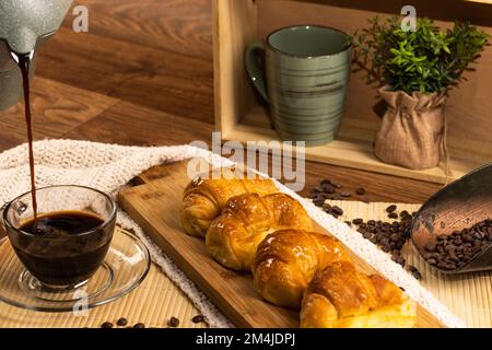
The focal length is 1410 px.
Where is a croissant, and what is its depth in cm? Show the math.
Location: (354, 301)
Edges: (304, 295), (414, 307)
Size in the image = √((414 − 304)² + (307 − 295)²) = 111 px
Real size ≈ 8.2 cm
Distance = focal length × real size ÷ size in the image = 1410 × 8.2 ÷ 111 = 104.2 cm
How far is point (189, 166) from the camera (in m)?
1.27
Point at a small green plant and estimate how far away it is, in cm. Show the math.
Location: (418, 54)
Edges: (354, 51), (479, 55)
Size in the image = √((479 − 354)² + (55 − 51)²) = 125 px
Real size ≈ 11.6 cm
Distance = focal length × real size ÷ size in the image = 1410 × 11.6 ÷ 125 = 130.8 cm
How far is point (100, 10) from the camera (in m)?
1.73
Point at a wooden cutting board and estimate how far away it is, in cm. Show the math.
Location: (196, 258)
Edges: (121, 193), (441, 326)
Size in the image = √((441 − 121)² + (326 − 193)²) = 347 px
Real size ≈ 28.2 cm
Distance = focal length × real size ÷ size in the image = 1410 × 28.2 ÷ 347 = 114.6 cm
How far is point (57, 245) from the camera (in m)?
1.07
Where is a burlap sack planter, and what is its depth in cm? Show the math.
Location: (412, 129)
Edges: (412, 93), (412, 168)
Size in the image = 168 − 93 = 75 px
Real size ≈ 7.1 cm
Distance = focal length × real size ÷ size in the image = 1410 × 7.1 ÷ 75 = 133.5 cm
